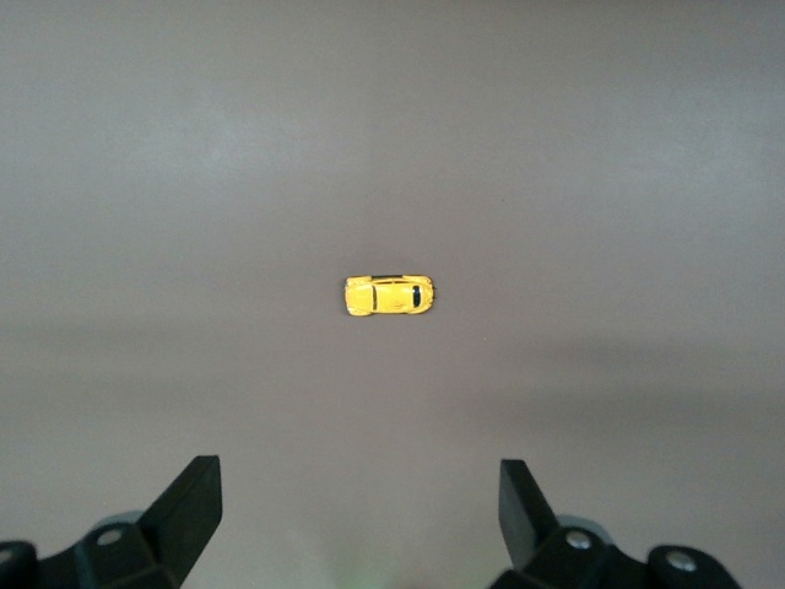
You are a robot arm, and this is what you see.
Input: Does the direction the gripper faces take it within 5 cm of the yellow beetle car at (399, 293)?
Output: Yes
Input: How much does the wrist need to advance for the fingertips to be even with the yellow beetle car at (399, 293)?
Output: Around 40.0 cm
